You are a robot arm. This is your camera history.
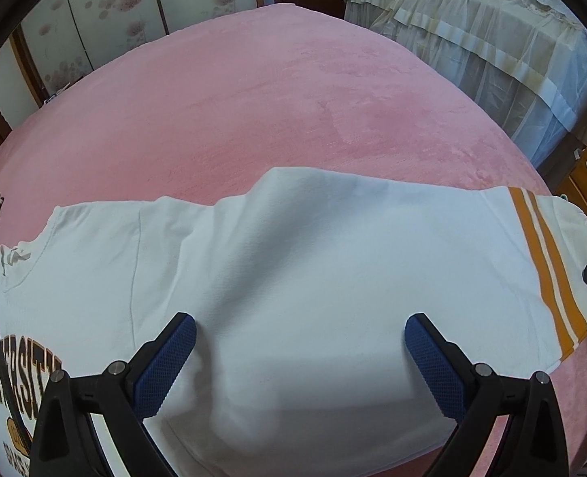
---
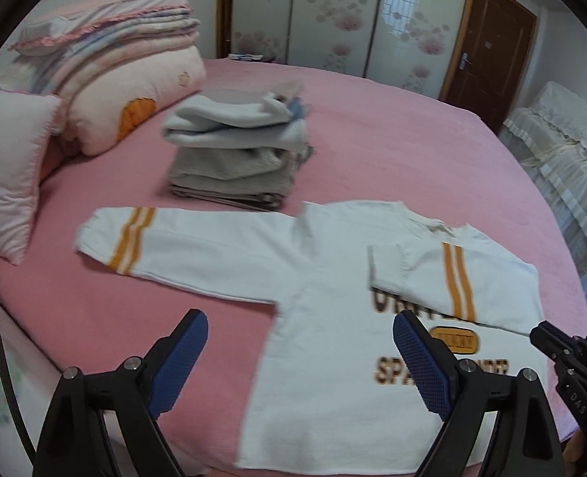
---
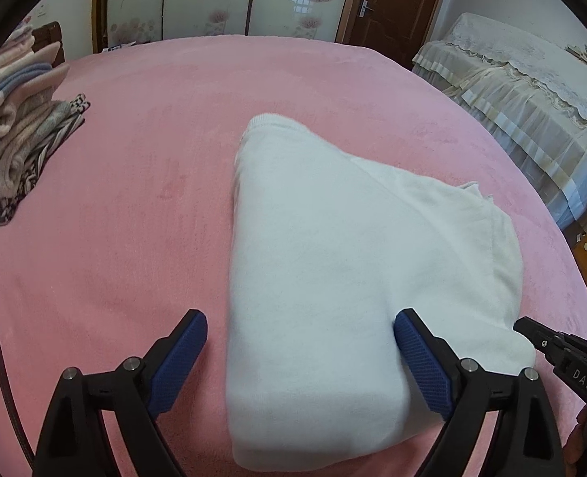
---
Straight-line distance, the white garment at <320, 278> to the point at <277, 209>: 1.7 inches.
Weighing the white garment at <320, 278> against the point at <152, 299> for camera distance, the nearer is the white garment at <320, 278>.
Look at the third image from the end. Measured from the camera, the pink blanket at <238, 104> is 9.3 inches away.
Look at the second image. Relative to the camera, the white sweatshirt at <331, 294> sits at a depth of 12.1 inches.
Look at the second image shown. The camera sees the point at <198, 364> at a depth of 9.6 inches.
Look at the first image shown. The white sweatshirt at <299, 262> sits 5.3 inches from the camera.
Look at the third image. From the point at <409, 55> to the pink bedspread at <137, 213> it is 120.4 inches.
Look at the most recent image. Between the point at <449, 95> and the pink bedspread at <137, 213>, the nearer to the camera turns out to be the pink bedspread at <137, 213>.
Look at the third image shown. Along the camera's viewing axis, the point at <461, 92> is 37.0 inches out.
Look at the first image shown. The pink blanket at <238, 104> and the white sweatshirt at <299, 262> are 7.8 inches apart.
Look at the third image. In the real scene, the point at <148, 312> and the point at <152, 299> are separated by 0.3 inches, point to point.
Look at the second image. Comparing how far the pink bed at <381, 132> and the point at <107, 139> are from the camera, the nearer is the point at <107, 139>.
